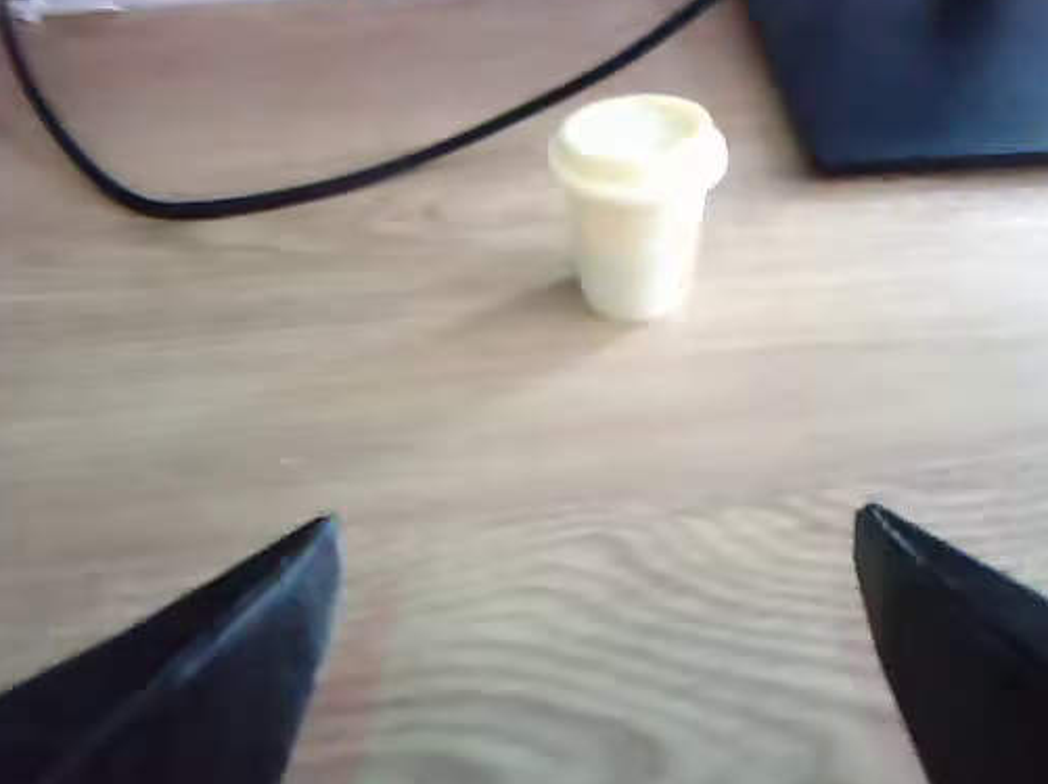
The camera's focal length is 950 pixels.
Measure the cream-white coffee capsule seen at (x=639, y=205) for me, longest side. I need it in inches. Answer: 2.0 inches
Exceeds 2 inches in width: the cream-white coffee capsule seen at (x=639, y=205)? True or false? Answer: False
Please determine how far apart the flat stand seen at (x=1009, y=30) and the cream-white coffee capsule seen at (x=639, y=205) are. I need it in inches. Answer: 7.3 inches
